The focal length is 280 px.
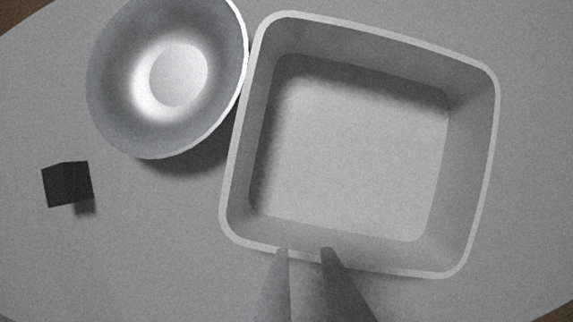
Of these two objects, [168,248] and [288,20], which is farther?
[168,248]

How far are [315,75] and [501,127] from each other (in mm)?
201

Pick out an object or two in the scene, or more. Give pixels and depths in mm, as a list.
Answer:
- bowl (166,74): 249 mm
- bin (359,147): 242 mm
- block (67,183): 226 mm

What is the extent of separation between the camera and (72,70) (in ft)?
0.857

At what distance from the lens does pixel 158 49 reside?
0.248m

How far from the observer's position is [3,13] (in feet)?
4.136

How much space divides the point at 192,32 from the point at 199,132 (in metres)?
0.102

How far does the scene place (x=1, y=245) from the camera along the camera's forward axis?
28.5 centimetres

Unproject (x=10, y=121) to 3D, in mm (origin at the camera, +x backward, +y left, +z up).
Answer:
(-273, 403, 58)

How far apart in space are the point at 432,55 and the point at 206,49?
7.64 inches

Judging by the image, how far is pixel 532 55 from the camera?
0.741ft

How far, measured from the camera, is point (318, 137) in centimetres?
24.4

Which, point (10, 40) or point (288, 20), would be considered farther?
point (10, 40)

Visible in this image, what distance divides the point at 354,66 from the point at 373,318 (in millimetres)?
210

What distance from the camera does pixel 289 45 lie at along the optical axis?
222 mm

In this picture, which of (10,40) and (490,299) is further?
(10,40)

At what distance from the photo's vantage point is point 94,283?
0.888 feet

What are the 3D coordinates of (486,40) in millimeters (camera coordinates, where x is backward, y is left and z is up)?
(-230, -212, 127)
